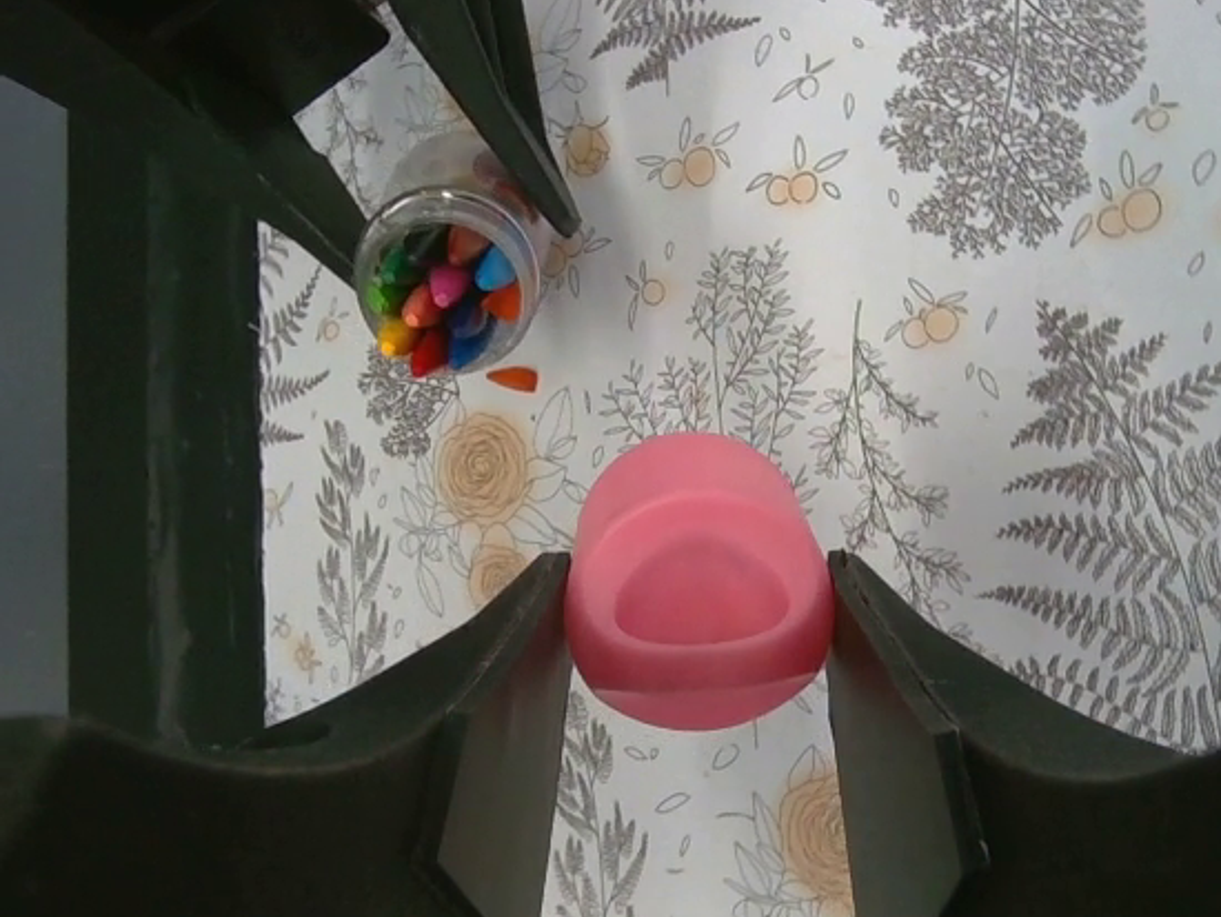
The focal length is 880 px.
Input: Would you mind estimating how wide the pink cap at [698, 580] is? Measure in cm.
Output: I'd estimate 3.8 centimetres.
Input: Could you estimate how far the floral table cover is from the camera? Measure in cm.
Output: Approximately 25.3 centimetres.
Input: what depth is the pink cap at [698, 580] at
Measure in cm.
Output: I'd estimate 12.6 centimetres.
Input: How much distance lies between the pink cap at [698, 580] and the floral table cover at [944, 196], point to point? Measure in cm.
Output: About 17.3 centimetres apart.
